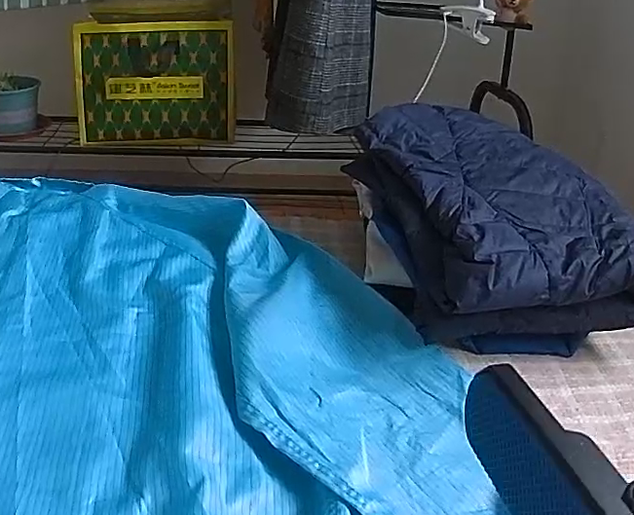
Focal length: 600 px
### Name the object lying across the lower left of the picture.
It is a bright blue garment with a long sleeve, spread out flat.

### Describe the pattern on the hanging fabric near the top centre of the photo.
It has a grey plaid check pattern.

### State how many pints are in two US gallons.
16 pints

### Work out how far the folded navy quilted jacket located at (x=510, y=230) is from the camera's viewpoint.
0.567 meters or so.

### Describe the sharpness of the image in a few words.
Slightly soft, with smeared fine detail

